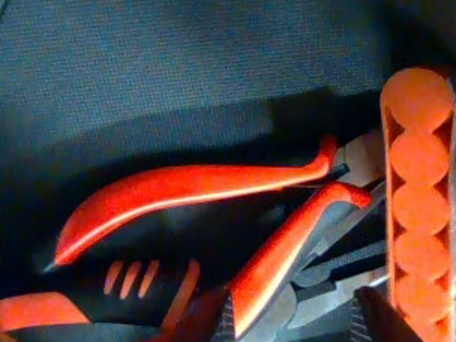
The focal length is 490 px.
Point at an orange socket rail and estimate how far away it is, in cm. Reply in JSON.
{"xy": [420, 107], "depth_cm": 10.4}
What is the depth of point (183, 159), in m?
0.130
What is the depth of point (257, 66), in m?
0.124
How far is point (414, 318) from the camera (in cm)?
11.8
